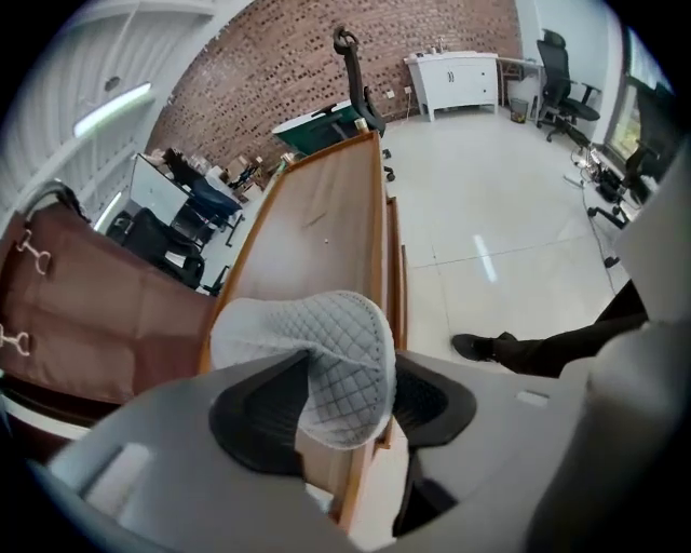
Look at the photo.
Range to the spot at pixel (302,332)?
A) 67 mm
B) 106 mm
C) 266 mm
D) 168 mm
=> B
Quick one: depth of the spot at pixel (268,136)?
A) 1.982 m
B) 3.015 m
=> A
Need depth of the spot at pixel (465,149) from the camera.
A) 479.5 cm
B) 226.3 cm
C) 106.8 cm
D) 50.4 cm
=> C
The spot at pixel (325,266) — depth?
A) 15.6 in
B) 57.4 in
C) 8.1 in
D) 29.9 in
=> C
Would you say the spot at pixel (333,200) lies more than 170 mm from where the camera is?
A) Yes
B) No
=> A
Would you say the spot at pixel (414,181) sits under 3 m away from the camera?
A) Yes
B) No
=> A
